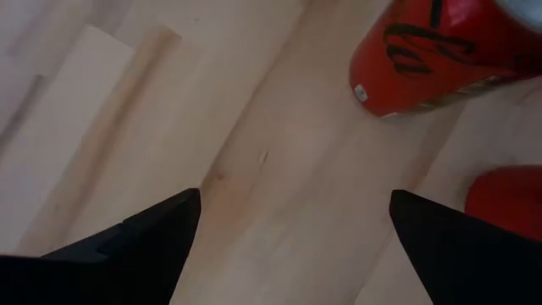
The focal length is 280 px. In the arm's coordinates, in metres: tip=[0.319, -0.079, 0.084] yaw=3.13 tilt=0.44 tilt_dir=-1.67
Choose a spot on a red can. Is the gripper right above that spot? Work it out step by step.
Red can: at (445, 49)
Spot straight below the gripper: (282, 193)
Offset right in the image: about 0.054 m
Offset up in the image: about 0.057 m
Image right, in the arm's axes = (cos(yaw), sin(yaw)) = (cos(3.13), sin(3.13)) = (-1.000, 0.012)
Image up, in the arm's axes = (-sin(yaw), cos(yaw)) = (-0.012, -1.000)
Move = offset right * image right + offset up * image up = 0.054 * (-1.000, 0.012) + 0.057 * (-0.012, -1.000) = (-0.055, -0.056) m
Goal = tip + move = (0.319, -0.079) + (-0.055, -0.056) = (0.264, -0.135) m
Length of the move = sqrt((-0.055)^2 + (-0.056)^2) = 0.078 m
Lined up (within 0.02 m)? 0.078 >= 0.02, so no
